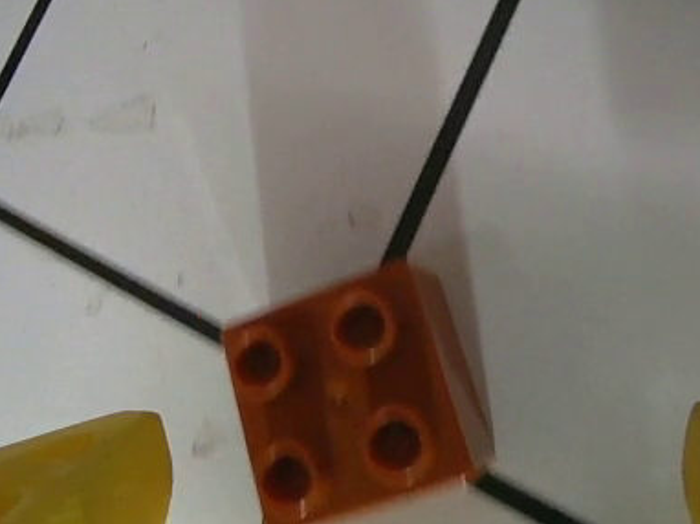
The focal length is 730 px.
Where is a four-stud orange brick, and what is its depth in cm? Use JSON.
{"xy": [356, 416], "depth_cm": 10.0}
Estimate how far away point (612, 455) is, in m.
0.11
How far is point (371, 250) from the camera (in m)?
0.13
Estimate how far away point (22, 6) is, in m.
0.16
